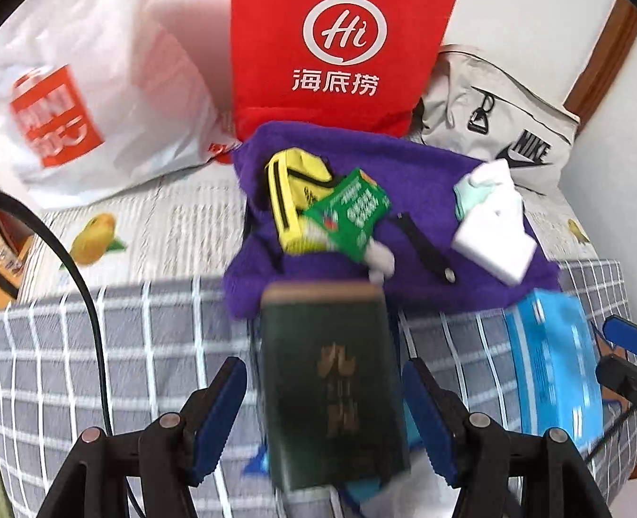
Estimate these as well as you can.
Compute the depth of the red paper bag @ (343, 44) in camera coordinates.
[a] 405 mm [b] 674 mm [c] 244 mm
[c]
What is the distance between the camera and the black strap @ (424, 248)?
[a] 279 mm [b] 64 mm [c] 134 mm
[a]
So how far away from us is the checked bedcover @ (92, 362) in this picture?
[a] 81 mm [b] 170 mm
[b]
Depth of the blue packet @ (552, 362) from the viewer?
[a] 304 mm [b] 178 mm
[b]
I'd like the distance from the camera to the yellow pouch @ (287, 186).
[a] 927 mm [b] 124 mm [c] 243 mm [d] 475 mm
[c]
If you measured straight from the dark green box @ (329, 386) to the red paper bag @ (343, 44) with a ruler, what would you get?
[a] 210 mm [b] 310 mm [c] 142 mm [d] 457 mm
[b]
